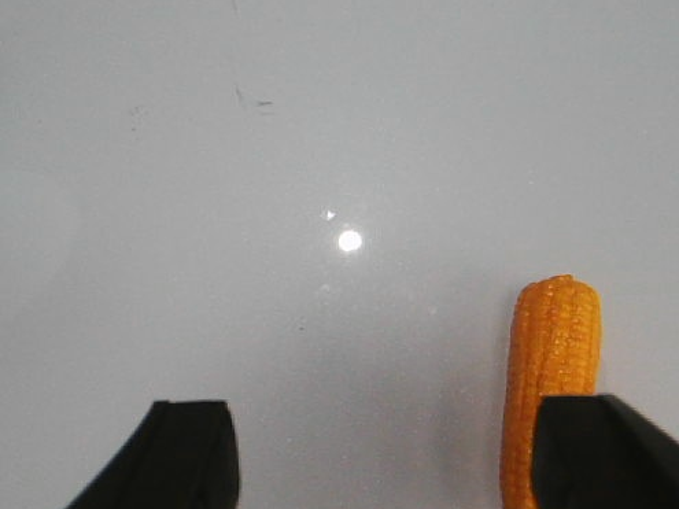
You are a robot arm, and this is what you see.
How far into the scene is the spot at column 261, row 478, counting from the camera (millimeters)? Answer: 352 millimeters
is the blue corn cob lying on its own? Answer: the corn cob is actually orange, not blue, and there are no other loose objects near it.
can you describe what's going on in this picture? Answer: an orange corn cob lies on a smooth grey surface, toward the lower right. two black gripper fingers reach in from the bottom, and the right one partly covers the cob. there's a small bright reflection near the middle and a few dark marks on the surface.
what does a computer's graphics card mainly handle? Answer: rendering images and video
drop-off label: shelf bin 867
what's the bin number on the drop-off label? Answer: bin 867
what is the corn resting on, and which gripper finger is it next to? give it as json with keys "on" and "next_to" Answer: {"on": "grey surface", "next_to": "right gripper finger"}
